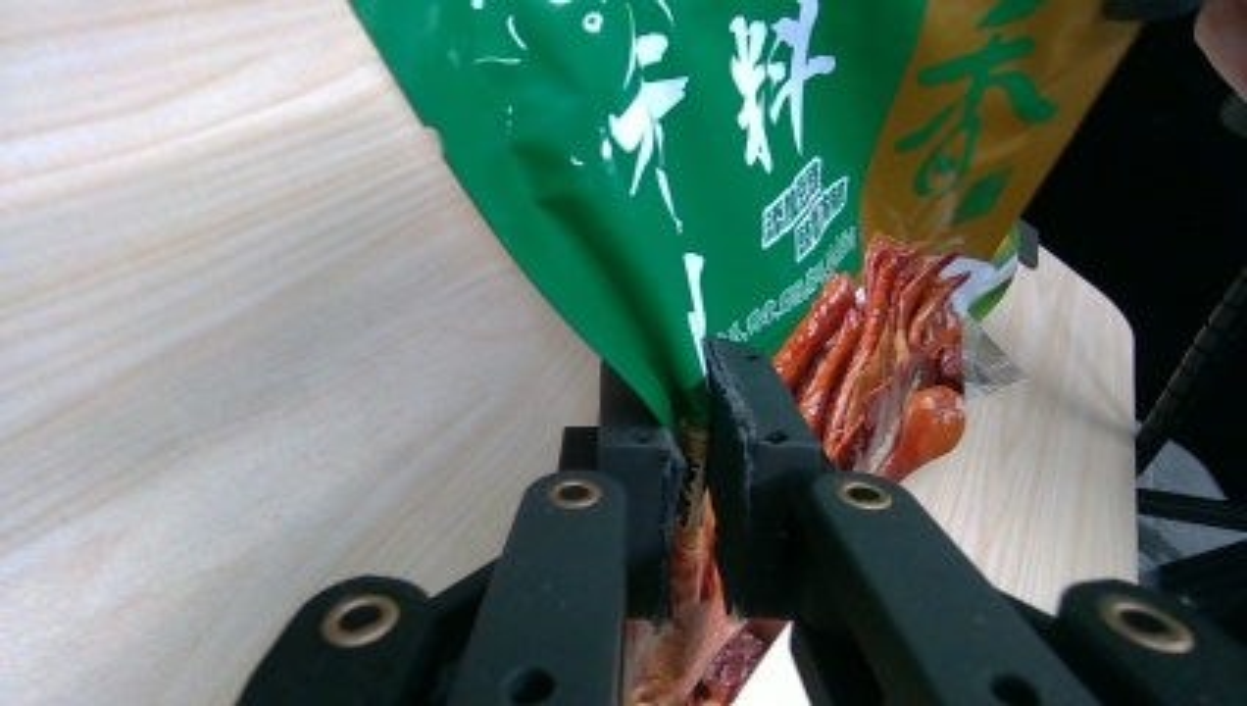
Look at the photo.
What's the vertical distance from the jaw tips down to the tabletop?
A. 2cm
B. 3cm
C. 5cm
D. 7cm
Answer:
D.
